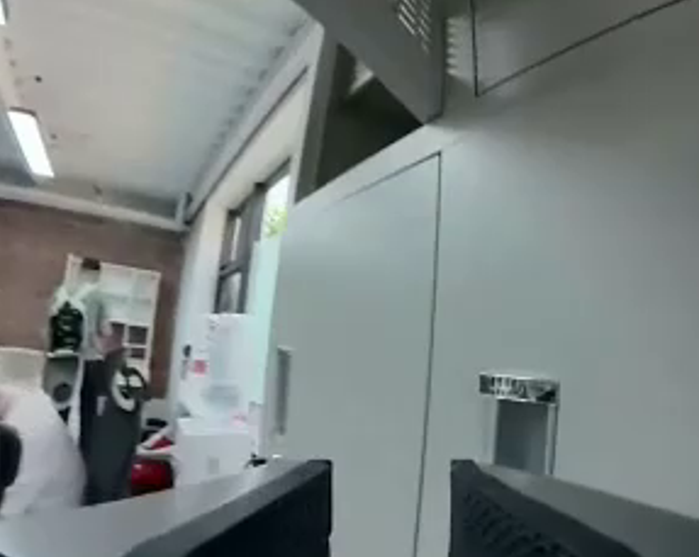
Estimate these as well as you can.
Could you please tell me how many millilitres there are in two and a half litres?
There are 2,500 millilitres in two and a half litres.

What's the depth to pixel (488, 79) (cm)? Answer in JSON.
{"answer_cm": 21.8}

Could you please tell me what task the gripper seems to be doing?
It seems to be approaching a grey metal cabinet, possibly to open one of its doors.

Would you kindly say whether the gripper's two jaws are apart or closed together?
The two jaws are apart, with a gap between them.

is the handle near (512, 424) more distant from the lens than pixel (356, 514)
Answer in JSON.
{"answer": false}

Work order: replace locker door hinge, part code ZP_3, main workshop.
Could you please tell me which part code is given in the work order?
The part code given is ZP_3.

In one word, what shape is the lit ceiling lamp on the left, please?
Rectangular

